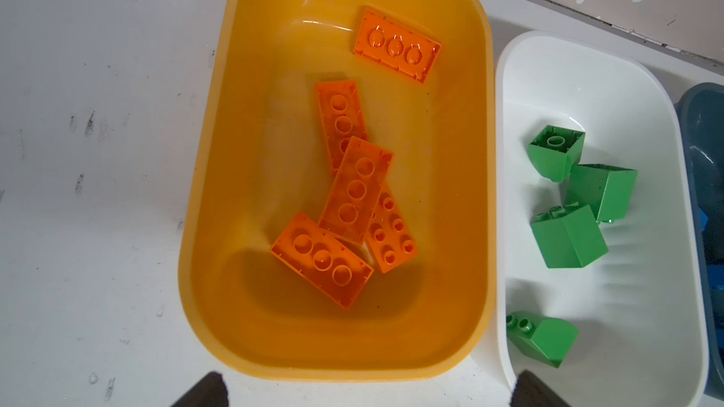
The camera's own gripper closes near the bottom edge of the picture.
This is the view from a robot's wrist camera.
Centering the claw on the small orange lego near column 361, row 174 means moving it 0.1 cm to the left and 2.1 cm up.
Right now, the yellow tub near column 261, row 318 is 11.9 cm from the gripper tips.
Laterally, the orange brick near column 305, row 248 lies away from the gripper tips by 3.9 cm to the left.
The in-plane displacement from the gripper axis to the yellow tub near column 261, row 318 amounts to 6.6 cm to the left and 5.4 cm down.
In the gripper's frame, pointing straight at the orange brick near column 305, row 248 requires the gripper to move down.
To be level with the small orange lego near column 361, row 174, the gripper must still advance 12.8 cm.
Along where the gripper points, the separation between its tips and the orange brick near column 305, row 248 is 10.8 cm.
